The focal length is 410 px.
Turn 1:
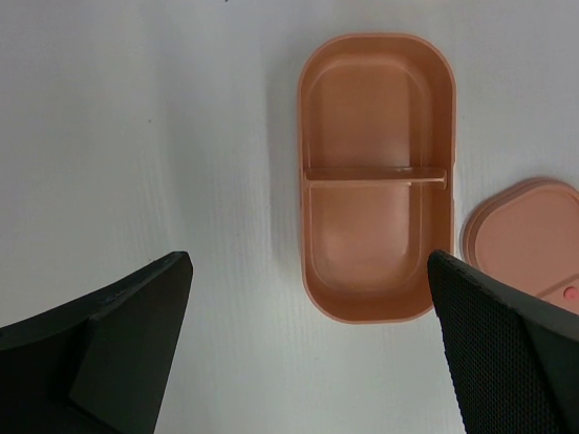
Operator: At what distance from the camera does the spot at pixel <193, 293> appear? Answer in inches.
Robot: about 12.4 inches
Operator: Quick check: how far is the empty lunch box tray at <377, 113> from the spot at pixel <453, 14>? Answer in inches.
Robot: about 3.6 inches
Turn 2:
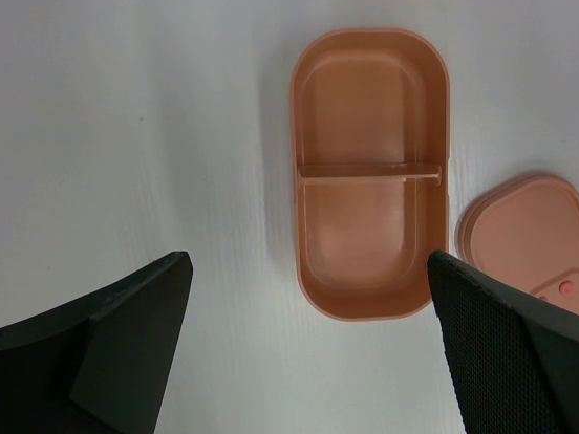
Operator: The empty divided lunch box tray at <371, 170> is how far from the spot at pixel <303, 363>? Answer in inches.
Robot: about 6.3 inches
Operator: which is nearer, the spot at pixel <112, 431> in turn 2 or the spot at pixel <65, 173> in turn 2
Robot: the spot at pixel <112, 431> in turn 2
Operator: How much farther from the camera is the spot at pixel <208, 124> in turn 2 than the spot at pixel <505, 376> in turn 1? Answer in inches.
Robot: 8.0 inches
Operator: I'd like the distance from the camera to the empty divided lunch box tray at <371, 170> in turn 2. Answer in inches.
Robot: about 11.3 inches
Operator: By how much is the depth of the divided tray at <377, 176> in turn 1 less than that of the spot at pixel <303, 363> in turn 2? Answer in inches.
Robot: 1.7 inches
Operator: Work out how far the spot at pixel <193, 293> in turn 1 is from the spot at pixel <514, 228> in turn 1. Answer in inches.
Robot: about 9.8 inches
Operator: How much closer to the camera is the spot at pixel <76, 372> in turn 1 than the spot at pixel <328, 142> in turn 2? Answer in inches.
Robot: 8.4 inches
